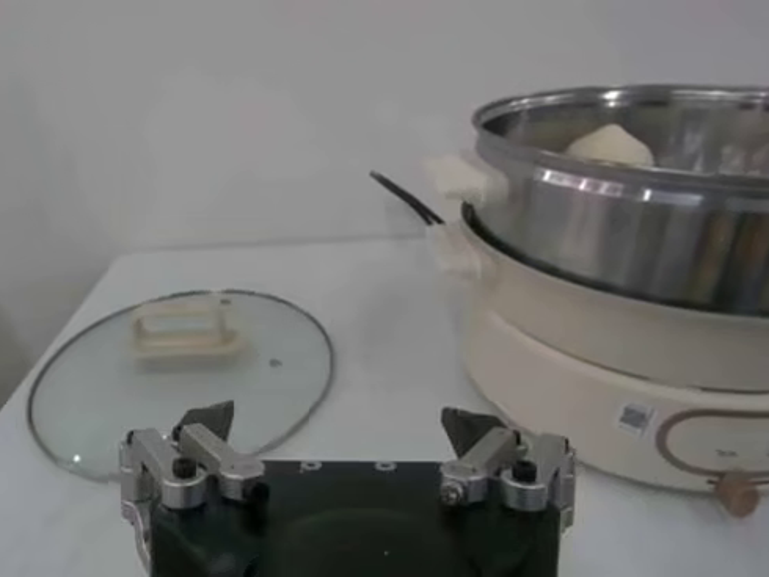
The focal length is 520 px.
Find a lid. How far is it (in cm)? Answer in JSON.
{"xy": [192, 348], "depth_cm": 46.8}
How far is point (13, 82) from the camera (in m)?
0.619
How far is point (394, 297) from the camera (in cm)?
58.9
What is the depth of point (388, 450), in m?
0.395
